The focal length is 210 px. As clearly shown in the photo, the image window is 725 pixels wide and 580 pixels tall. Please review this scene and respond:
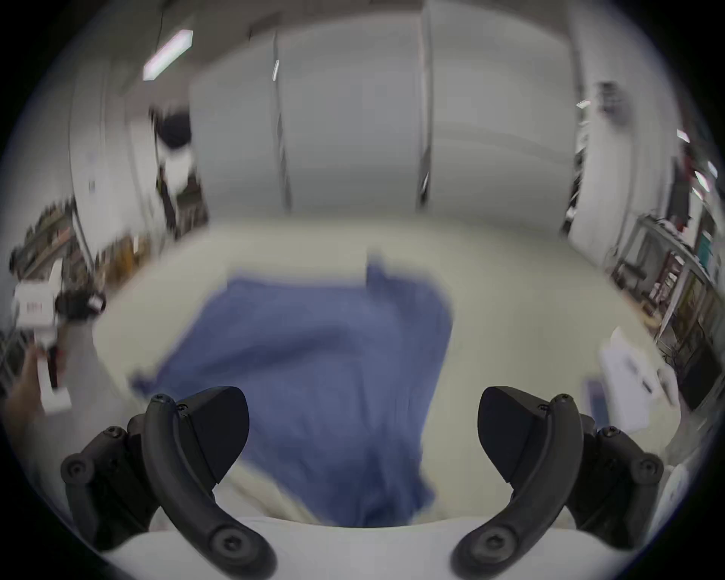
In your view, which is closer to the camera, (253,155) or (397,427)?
(397,427)

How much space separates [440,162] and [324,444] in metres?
1.45

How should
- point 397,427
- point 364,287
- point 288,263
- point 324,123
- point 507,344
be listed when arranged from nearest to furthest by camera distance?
point 397,427
point 507,344
point 364,287
point 288,263
point 324,123

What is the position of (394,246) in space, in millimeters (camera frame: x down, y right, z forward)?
(-162, 115, 766)

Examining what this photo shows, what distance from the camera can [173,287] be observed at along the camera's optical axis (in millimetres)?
663

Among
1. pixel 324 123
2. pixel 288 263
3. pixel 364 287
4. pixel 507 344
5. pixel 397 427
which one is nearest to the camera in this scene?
pixel 397 427

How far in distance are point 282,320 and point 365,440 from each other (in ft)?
1.04

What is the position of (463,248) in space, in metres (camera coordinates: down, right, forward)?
(-0.152, 0.369, 0.716)

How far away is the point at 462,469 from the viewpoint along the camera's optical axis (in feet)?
0.65

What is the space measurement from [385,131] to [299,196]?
74.4cm

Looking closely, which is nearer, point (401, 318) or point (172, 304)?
point (401, 318)

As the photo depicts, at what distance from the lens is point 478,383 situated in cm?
30.1

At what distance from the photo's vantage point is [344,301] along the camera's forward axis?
0.51m

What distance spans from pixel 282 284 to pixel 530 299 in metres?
0.69

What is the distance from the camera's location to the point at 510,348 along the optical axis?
34.6cm

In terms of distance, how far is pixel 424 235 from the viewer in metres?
0.85

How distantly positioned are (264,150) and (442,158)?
3.886ft

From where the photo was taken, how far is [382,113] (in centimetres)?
100.9

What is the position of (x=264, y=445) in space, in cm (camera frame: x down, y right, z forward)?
(23.0, -14.5, 24.3)

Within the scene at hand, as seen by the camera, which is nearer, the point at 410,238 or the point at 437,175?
the point at 410,238

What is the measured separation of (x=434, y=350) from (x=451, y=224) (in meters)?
0.80

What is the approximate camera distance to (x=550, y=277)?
1.710 feet

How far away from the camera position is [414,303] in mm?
479
